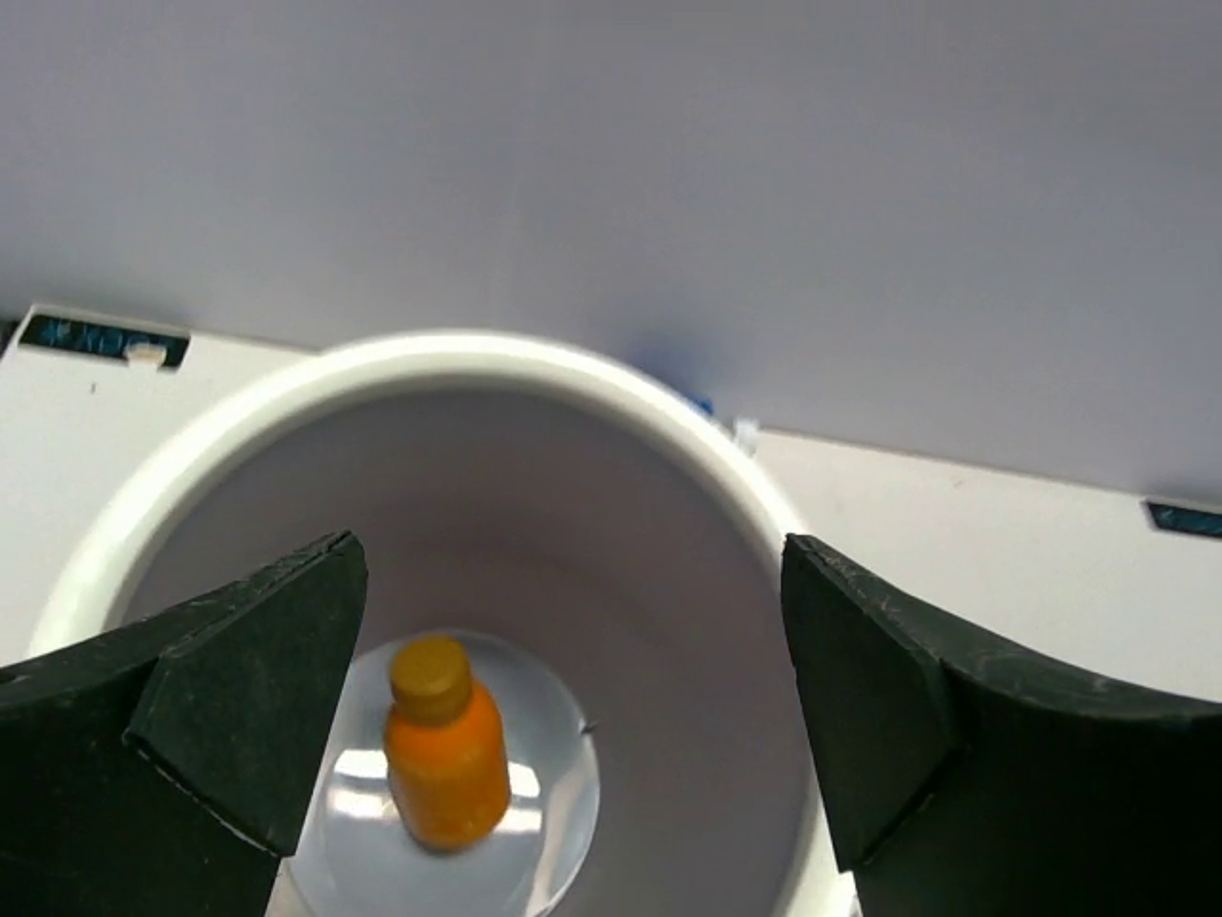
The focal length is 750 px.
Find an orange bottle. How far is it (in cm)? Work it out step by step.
Location: (443, 725)
Edges: (386, 751), (502, 735)
Size in the image = √((502 - 386)² + (751 - 735)²) = 117 px
Physical size ≈ 5.5 cm
Depth = focal length · physical size / size in the image = 750 · 5.5 / 117 = 35.3 cm
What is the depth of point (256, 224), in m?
0.484
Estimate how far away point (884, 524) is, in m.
0.635
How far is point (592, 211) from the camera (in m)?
0.467
